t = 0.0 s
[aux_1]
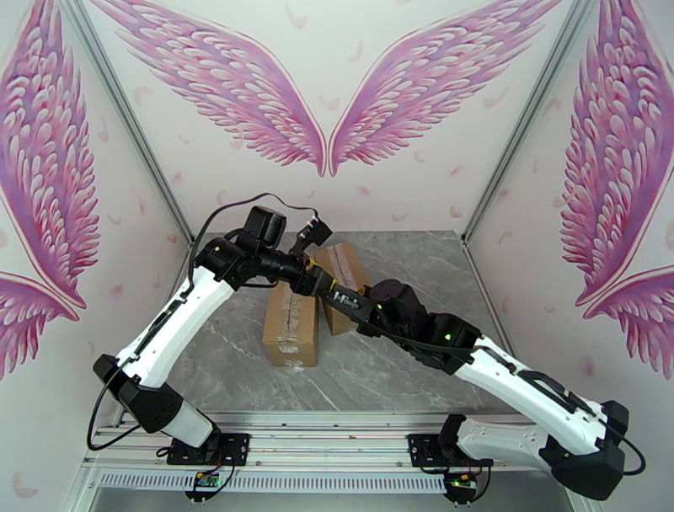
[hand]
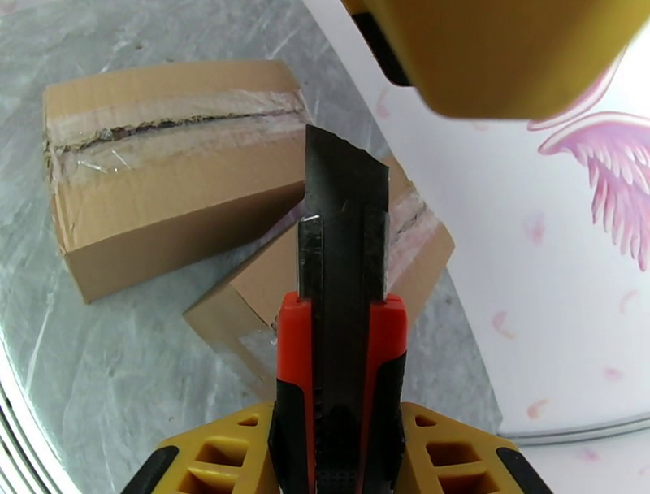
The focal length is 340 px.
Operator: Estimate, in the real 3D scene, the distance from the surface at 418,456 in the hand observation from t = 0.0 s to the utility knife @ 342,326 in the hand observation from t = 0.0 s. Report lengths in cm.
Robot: 3.4 centimeters
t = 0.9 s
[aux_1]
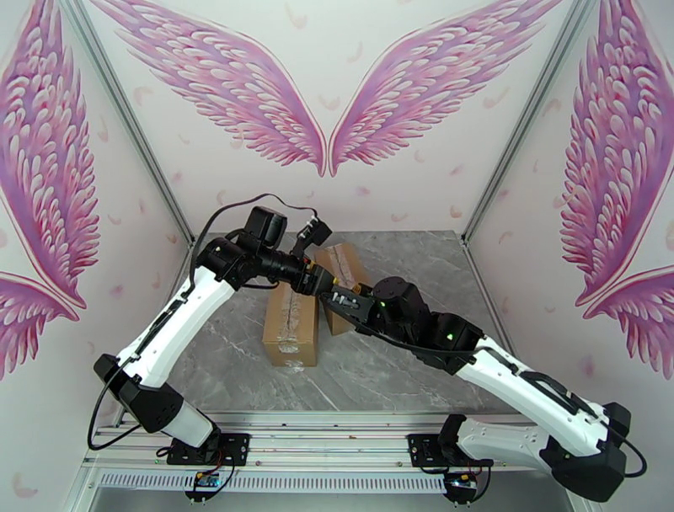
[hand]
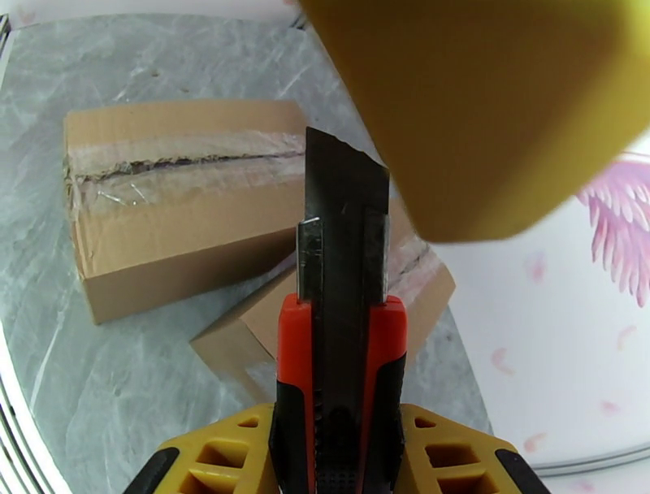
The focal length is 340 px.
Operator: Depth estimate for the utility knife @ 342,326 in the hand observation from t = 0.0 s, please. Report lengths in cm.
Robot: 7.1 centimeters
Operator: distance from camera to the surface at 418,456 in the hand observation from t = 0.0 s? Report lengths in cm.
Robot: 6.3 centimeters
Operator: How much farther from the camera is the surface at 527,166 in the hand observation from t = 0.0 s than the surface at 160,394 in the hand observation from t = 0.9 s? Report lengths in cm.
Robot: 19.3 centimeters
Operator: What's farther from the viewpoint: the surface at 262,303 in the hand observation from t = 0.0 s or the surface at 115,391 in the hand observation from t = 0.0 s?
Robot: The surface at 115,391 in the hand observation from t = 0.0 s
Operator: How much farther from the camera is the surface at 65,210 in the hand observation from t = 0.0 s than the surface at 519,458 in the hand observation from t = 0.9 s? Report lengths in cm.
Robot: 9.4 centimeters
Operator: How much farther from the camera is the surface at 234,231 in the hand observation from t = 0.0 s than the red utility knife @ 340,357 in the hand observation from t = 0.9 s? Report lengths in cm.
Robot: 23.8 centimeters
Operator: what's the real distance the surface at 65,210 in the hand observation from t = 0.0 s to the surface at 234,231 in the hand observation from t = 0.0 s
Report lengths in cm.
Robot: 17.3 centimeters
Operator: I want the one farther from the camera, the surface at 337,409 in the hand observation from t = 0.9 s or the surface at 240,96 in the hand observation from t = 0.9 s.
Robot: The surface at 240,96 in the hand observation from t = 0.9 s
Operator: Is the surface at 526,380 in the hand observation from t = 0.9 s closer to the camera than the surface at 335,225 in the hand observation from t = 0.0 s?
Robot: Nope
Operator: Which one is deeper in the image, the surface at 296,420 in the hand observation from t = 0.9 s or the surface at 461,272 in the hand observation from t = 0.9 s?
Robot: The surface at 461,272 in the hand observation from t = 0.9 s
